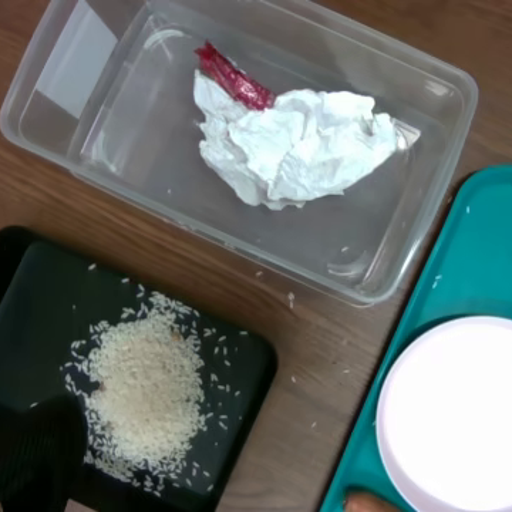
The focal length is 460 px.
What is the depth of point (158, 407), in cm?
41.5
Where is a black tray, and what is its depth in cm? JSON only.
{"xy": [36, 297], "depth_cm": 42.3}
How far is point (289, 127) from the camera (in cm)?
38.8
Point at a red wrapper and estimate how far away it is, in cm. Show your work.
Location: (246, 91)
Edges: (195, 50), (268, 107)
Apparent span = √((268 − 195)² + (107 − 50)²) = 93 px
True span ≈ 8.2 cm
Distance from the camera = focal length × true span / apparent span = 460 × 8.2 / 93 = 40.6 cm
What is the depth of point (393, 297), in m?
0.427
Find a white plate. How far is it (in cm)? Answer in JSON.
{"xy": [481, 369], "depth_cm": 41.6}
